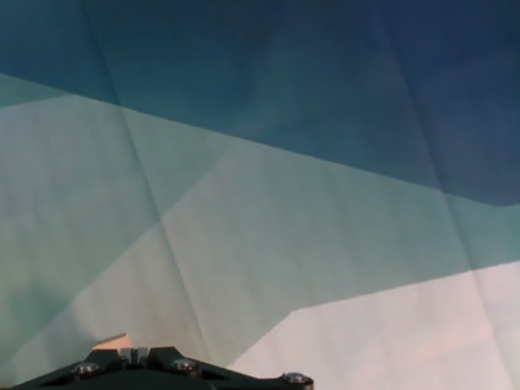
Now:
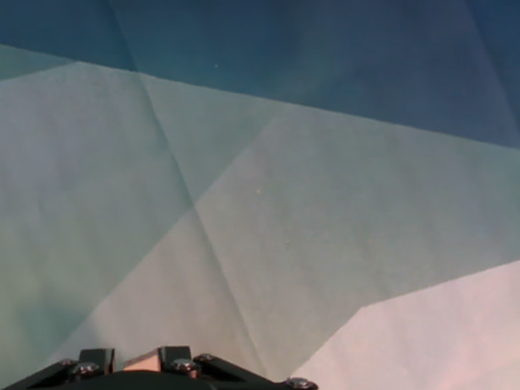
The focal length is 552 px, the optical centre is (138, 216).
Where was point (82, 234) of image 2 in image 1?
[67, 237]
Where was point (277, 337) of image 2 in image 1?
[222, 331]
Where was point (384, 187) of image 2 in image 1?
[319, 212]
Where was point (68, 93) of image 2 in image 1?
[62, 120]
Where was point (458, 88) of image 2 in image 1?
[387, 134]
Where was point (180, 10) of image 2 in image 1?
[159, 56]
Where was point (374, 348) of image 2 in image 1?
[302, 345]
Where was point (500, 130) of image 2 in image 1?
[421, 171]
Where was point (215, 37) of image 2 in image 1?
[186, 80]
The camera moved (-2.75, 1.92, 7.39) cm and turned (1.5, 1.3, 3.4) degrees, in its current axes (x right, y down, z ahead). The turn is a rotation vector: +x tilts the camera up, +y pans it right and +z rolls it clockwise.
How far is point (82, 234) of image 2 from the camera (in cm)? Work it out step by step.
Same point in image 1: (67, 237)
Lens distortion: small
Corrected for the turn = (67, 237) rotated by (-1.5, -1.3, -3.4) degrees = (56, 256)
Shift in x = 56 - 82 = -26 px
Pixels from centre = 56 - 138 = -82 px
Depth = (focal length · move right - pixels from centre · move ahead) / shift = (552 · (-2.75) - (-82) · 7.39) / (-26) = (-1518 - (-605.98)) / (-26) = -912.02 / (-26) = 35.1 cm
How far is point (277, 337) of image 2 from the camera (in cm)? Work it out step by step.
Same point in image 1: (222, 331)
Lens distortion: small
Corrected for the turn = (222, 331) rotated by (-1.5, -1.3, -3.4) degrees = (217, 341)
Shift in x = 217 - 277 = -60 px
Pixels from centre = 217 - 138 = 79 px
Depth = (focal length · move right - pixels from centre · move ahead) / shift = (552 · (-2.75) - 79 · 7.39) / (-60) = (-1518 - 583.81) / (-60) = -2101.81 / (-60) = 35.0 cm
